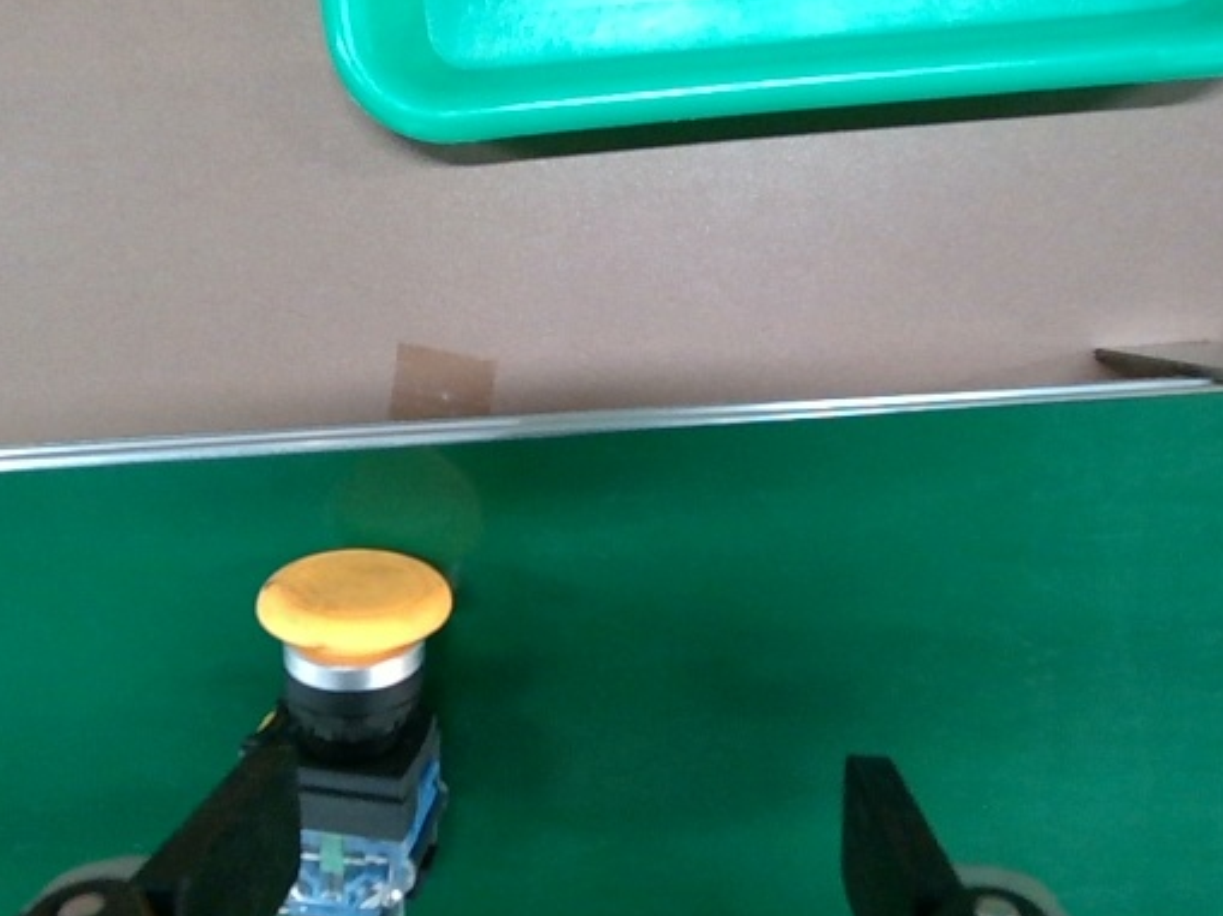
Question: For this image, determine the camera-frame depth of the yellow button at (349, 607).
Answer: 7.3 in.

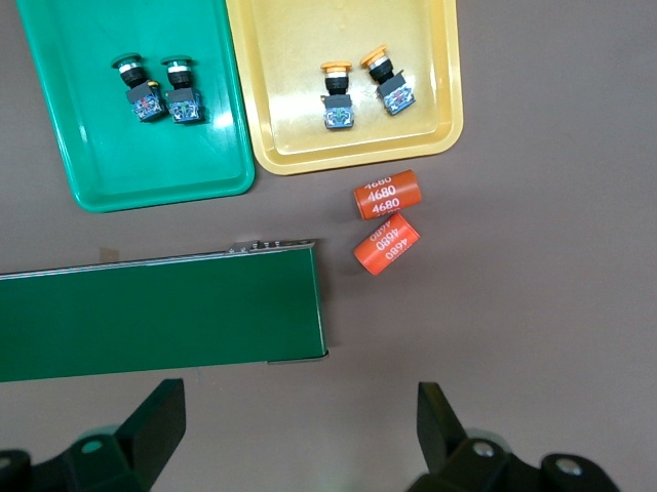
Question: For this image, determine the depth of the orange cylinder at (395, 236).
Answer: 20.5 in.

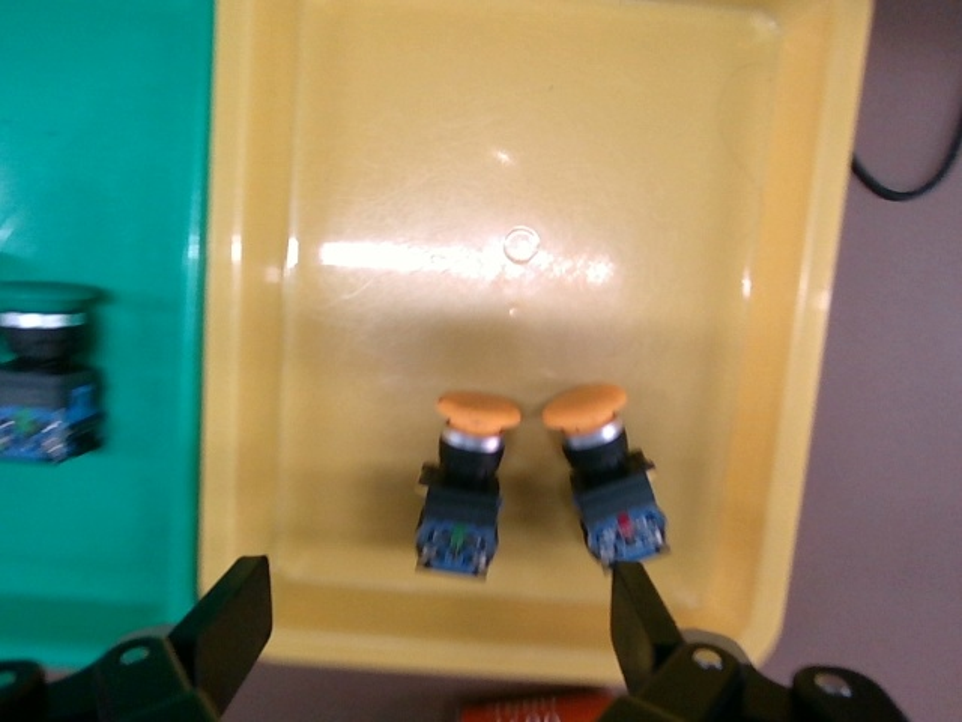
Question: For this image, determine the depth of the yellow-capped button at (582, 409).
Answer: 10.1 in.

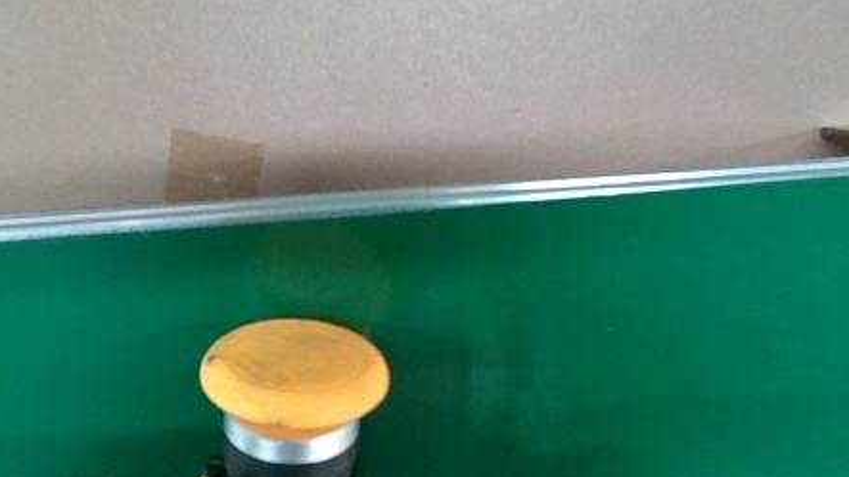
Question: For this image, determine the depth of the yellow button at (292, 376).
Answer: 6.0 in.

